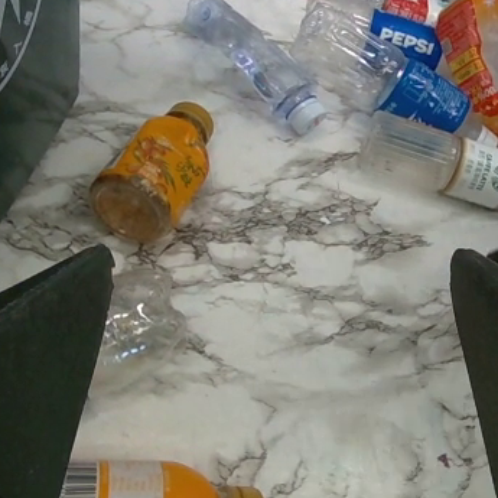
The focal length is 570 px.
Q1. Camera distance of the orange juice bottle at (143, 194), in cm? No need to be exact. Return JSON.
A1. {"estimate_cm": 37}

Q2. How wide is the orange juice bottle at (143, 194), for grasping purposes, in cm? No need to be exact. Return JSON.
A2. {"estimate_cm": 6}

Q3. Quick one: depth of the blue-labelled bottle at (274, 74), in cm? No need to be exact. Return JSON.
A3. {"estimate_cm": 50}

